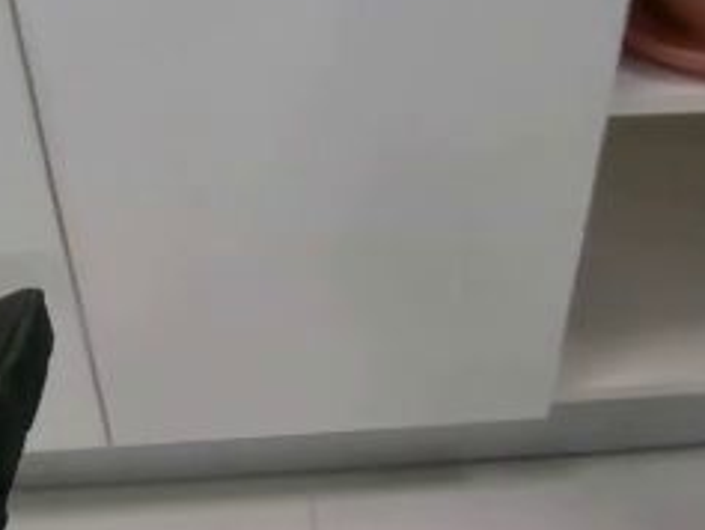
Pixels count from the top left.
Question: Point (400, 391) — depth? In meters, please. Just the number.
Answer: 0.824

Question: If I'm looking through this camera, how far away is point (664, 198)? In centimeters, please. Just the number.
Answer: 108.1

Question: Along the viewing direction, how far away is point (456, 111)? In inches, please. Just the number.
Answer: 27.0

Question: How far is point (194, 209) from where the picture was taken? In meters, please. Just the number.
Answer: 0.705

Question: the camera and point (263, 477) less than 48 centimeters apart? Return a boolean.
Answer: False

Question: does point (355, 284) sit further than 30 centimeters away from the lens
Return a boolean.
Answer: True

